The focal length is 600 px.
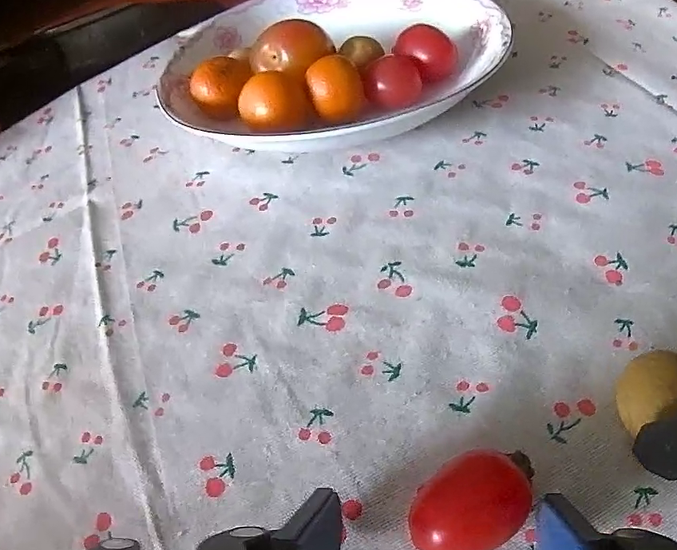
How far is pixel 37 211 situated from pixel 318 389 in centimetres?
20.4

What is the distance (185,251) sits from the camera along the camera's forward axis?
251 mm

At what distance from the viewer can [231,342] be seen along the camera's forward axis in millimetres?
214

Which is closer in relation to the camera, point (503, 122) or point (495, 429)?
point (495, 429)

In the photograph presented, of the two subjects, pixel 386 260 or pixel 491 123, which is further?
pixel 491 123

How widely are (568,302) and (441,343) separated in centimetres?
4.9

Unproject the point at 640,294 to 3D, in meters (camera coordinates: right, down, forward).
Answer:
(0.109, 0.005, 0.197)

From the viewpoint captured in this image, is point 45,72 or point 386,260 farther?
point 45,72

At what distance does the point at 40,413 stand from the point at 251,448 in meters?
0.092

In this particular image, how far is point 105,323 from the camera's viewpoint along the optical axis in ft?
0.758

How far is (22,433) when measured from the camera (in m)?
0.202

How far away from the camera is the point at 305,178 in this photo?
0.270 metres

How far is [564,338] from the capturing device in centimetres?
19.1

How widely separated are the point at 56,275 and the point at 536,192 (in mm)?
218

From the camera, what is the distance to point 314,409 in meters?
0.189

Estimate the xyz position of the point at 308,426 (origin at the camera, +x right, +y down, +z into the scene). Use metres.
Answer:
(-0.010, 0.047, 0.185)

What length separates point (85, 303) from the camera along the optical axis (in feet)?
0.795

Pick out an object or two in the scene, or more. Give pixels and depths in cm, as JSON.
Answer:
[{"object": "kiwi", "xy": [657, 390], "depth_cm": 14.8}]
